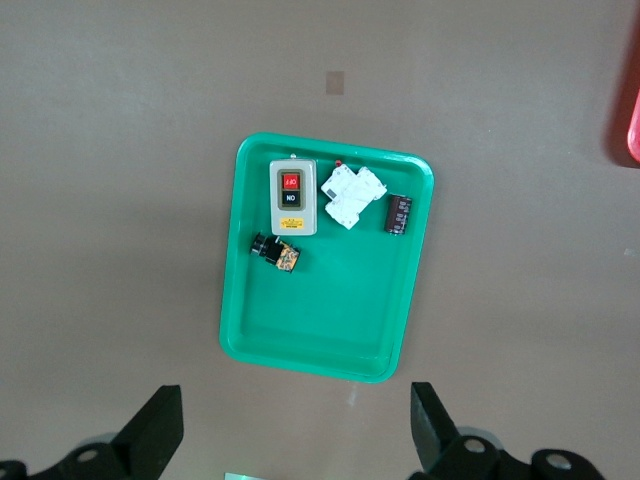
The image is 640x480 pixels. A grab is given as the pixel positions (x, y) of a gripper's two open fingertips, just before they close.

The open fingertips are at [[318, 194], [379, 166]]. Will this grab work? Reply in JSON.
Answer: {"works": false, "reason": "blocked"}

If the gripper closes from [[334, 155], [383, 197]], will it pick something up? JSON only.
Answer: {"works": true}

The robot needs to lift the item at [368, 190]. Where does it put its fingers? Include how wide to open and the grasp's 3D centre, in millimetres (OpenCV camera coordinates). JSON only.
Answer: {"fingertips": [[334, 154], [371, 208]], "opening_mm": 89, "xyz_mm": [41, -85, 528]}

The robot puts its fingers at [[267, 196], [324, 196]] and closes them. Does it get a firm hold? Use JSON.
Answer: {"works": true}

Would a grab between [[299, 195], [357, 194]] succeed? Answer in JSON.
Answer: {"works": false, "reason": "finger_hits_object"}

